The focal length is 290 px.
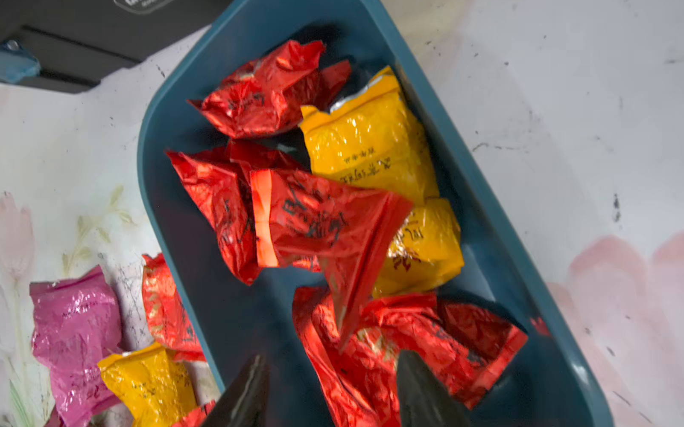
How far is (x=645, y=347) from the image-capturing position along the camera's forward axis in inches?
5.87

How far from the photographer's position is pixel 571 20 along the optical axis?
0.473 feet

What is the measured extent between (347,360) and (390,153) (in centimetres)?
11.5

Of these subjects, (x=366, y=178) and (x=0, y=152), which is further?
(x=0, y=152)

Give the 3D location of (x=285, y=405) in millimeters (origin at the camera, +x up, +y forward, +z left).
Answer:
(-113, 184, 37)

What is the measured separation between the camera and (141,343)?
290 mm

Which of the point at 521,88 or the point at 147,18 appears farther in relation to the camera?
the point at 147,18

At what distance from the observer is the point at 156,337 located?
22.9 cm

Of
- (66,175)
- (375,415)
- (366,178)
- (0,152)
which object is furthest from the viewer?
(0,152)

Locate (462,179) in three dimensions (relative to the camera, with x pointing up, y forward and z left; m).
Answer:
(0.012, 0.114, -0.047)

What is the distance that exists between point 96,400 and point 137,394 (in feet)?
0.208

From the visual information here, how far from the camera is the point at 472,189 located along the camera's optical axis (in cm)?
10.6

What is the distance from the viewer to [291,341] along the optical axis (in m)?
0.209

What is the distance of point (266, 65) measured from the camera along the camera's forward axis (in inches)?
5.64

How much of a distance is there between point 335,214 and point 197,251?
10.6cm

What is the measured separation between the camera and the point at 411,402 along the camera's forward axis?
7.9 cm

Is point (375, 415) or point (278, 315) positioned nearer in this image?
point (375, 415)

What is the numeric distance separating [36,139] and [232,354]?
37.2 cm

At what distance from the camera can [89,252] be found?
30.8 centimetres

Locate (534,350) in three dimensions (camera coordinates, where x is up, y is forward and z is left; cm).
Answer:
(-6.6, 15.4, -9.9)

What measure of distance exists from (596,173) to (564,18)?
7.4 cm

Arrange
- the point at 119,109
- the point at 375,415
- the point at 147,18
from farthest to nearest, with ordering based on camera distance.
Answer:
the point at 119,109 → the point at 147,18 → the point at 375,415

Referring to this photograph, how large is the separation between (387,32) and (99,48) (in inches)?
9.17
